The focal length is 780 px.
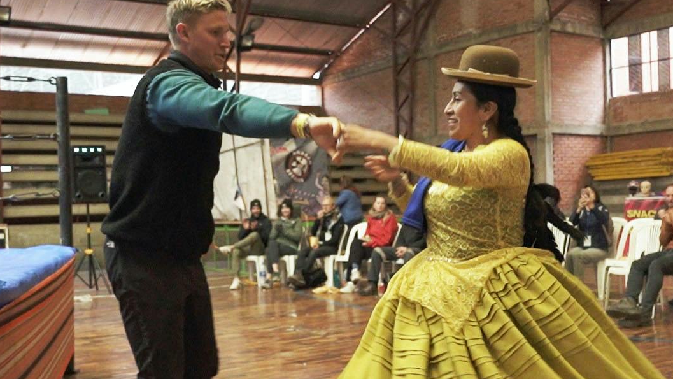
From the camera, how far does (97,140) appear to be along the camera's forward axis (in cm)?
1524

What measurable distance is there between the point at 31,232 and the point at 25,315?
11.7 meters

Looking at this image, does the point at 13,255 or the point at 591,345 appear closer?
the point at 591,345

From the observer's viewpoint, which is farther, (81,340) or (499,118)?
(81,340)

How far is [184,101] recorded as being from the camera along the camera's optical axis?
1931 millimetres

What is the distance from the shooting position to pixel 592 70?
50.2 ft

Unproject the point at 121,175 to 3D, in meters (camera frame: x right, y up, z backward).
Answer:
(-0.61, 0.04, -2.17)

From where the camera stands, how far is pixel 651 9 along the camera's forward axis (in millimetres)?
14703

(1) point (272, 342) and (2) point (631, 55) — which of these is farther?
(2) point (631, 55)

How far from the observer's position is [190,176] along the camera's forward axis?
220cm

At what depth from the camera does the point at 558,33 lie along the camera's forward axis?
1459 centimetres

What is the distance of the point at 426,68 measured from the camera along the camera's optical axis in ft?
54.6

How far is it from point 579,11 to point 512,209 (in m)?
14.0

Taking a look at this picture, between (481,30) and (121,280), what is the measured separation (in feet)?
46.6

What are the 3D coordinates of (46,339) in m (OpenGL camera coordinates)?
(-1.24, -0.64, -3.26)

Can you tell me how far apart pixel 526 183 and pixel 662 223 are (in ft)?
16.4

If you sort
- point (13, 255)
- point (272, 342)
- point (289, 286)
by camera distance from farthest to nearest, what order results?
point (289, 286) → point (272, 342) → point (13, 255)

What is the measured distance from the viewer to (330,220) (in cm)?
945

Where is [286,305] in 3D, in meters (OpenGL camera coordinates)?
(-0.51, -1.18, -7.84)

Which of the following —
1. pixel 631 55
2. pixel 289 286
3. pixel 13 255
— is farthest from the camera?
pixel 631 55

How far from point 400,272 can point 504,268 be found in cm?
27

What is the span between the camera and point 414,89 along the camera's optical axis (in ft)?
55.5

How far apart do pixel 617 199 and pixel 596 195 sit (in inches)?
310
